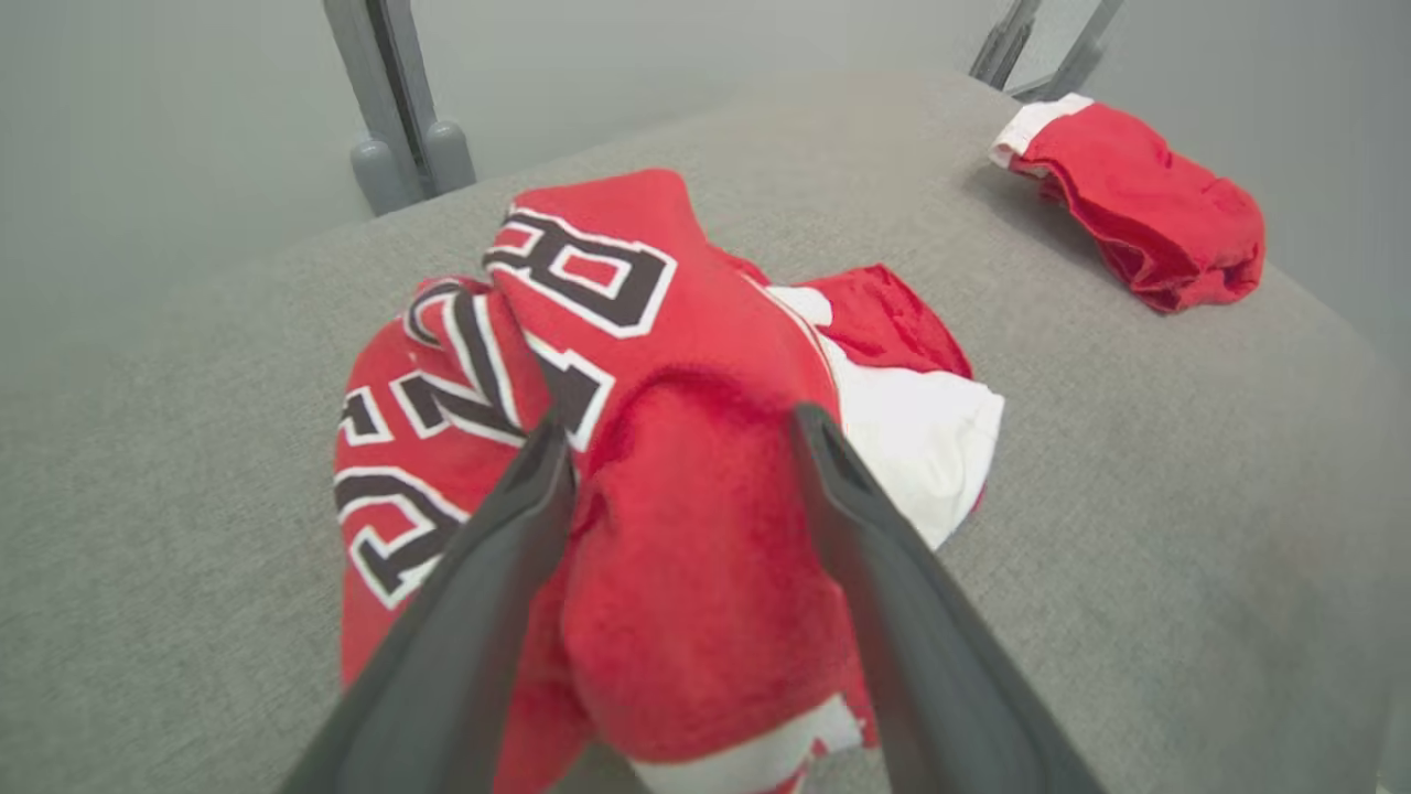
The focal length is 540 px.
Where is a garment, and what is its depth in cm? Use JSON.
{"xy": [1173, 222], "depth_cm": 29.3}
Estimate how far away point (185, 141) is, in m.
0.387
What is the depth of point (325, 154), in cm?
45.6
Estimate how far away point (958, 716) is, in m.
0.052
